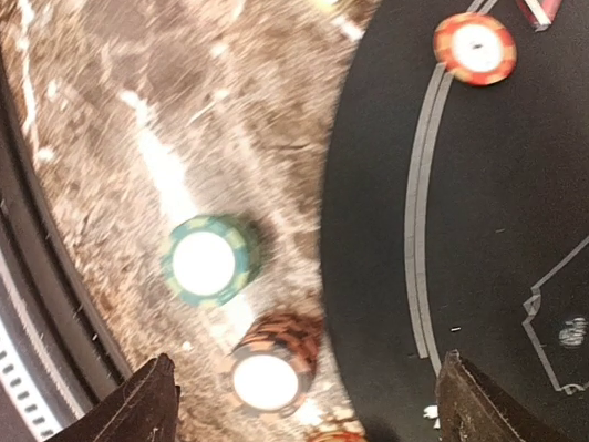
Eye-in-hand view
Q: Would the gripper still be short of the green chip at x=212, y=252 after advancing 100 mm in the direction it points?
1: Yes
2: No
A: 2
Q: how far left or right do the fingers have to go to be in line with the green chip at x=212, y=252
1: 41 mm to the right
2: 41 mm to the left
A: 2
